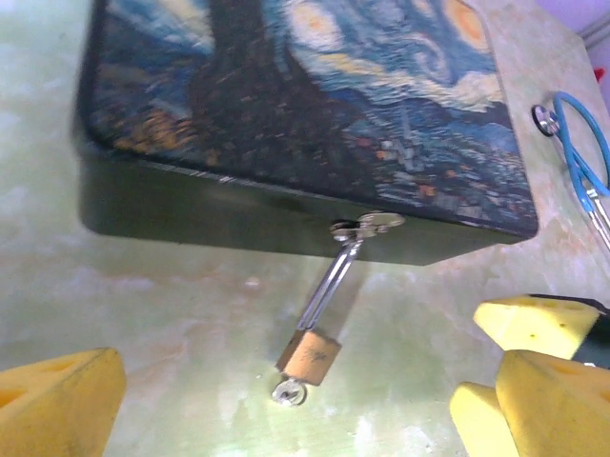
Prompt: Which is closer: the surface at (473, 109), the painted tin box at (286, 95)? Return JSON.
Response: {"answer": "painted tin box at (286, 95)"}

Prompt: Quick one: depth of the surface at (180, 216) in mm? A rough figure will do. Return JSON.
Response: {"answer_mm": 160}

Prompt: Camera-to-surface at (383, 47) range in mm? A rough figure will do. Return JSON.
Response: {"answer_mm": 198}

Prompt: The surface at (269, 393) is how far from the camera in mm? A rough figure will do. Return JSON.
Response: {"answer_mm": 198}

